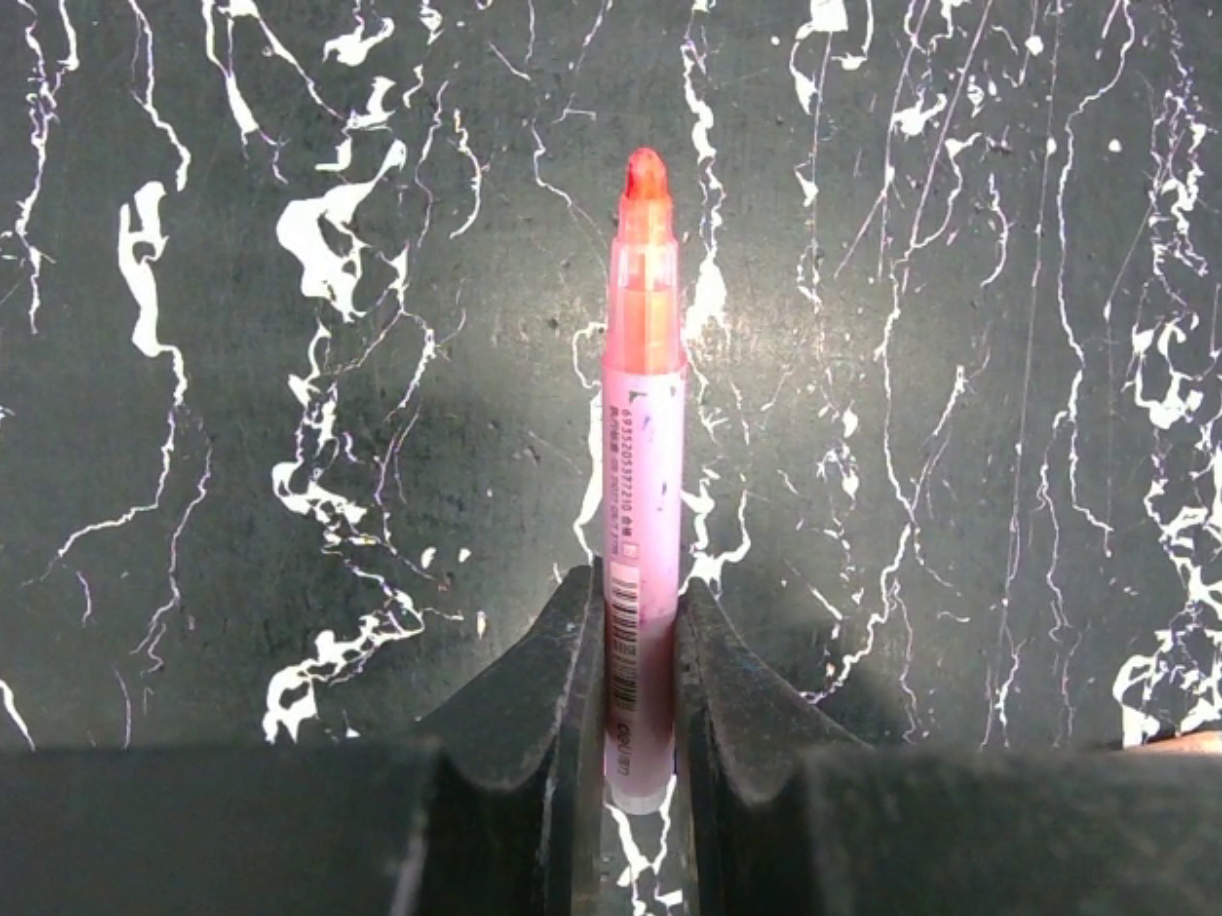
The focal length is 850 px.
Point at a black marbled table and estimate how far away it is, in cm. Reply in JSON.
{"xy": [135, 488], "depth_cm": 26.1}
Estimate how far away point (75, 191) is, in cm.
24.9
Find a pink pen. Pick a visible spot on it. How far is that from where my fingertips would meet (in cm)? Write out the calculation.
Where the fingertips would meet: at (642, 582), depth ~ 14.9 cm
Pink pen: at (644, 449), depth ~ 10.8 cm
Ahead = object depth - fingertip depth = 10.8 - 14.9 = -4.1 cm
Right of the fingertips ~ 0.1 cm
Down from the fingertips ~ -2.2 cm
Total distance = sqrt(ahead**2 + right**2 + down**2) = sqrt((-4.1)**2 + 0.1**2 + (-2.2)**2) = 4.7 cm
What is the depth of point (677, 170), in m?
0.282
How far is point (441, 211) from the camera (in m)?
0.270
